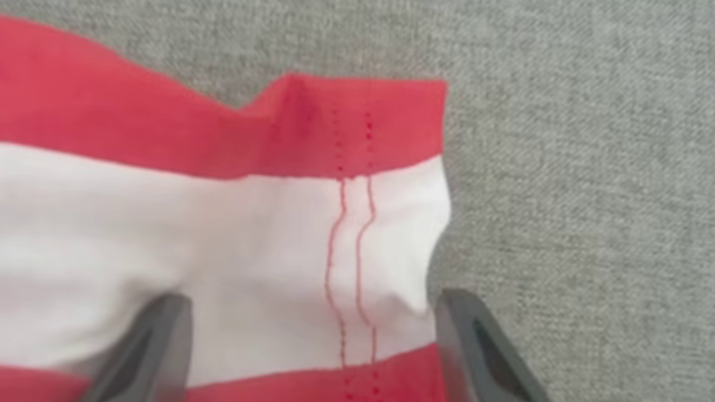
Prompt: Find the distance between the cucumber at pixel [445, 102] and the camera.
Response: not found

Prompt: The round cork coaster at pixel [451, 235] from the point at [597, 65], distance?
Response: not found

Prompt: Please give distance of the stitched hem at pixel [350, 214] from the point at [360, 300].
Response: about 0.6 in

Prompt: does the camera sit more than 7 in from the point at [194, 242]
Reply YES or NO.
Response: NO

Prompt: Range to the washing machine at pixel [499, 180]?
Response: washing machine not found

